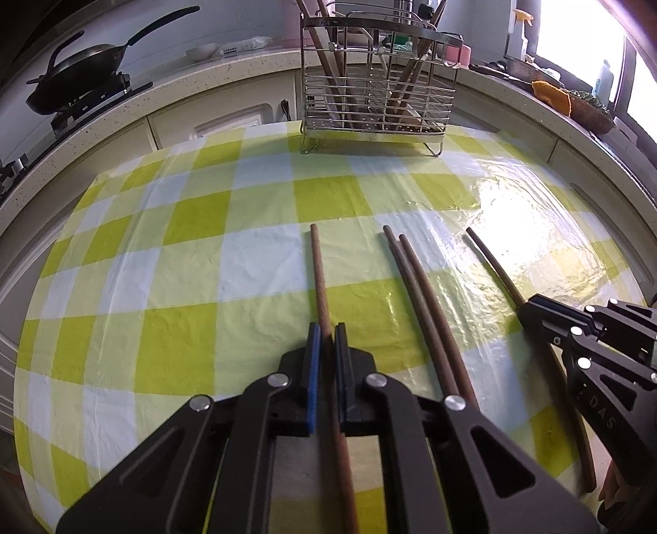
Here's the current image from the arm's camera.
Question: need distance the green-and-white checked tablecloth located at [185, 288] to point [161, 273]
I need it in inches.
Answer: 1.1 in

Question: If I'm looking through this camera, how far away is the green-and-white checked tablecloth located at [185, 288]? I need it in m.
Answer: 0.149 m

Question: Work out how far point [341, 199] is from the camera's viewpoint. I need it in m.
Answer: 0.201 m

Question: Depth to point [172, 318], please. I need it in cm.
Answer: 13.6 cm

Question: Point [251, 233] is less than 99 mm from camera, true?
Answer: nope

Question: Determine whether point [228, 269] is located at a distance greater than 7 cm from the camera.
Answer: yep

